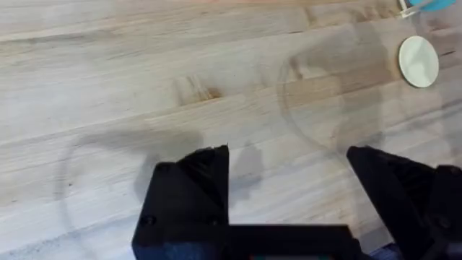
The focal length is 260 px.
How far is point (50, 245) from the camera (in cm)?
35.7
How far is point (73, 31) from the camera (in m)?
0.385
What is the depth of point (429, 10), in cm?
55.9
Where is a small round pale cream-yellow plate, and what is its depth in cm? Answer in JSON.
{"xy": [419, 62], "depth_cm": 57.8}
